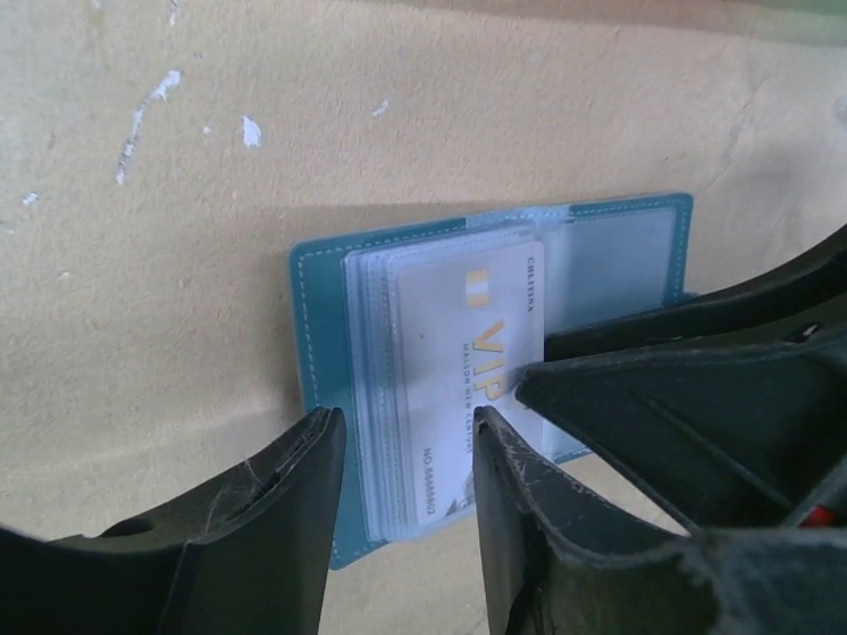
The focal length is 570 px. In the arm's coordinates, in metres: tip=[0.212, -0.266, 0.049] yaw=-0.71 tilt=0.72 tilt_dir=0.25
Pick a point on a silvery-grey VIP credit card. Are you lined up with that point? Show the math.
Silvery-grey VIP credit card: pixel (471, 296)
Spot straight below the gripper: (371, 387)
Offset right in the image ≈ 0.032 m
Offset up in the image ≈ 0.025 m
Image right, in the arm's axes = (cos(yaw), sin(yaw)) = (cos(-0.71), sin(-0.71)) = (0.758, -0.652)
Image up, in the arm's axes = (-sin(yaw), cos(yaw)) = (0.652, 0.758)
Move = offset right · image right + offset up · image up = 0.032 · (0.758, -0.652) + 0.025 · (0.652, 0.758) = (0.041, -0.002) m
New position = tip + move = (0.212, -0.266) + (0.041, -0.002) = (0.253, -0.268) m
Length of the move = √(0.041² + (-0.002)²) = 0.041 m
Lined up (within 0.02 m)? 0.041 ≥ 0.02, so no
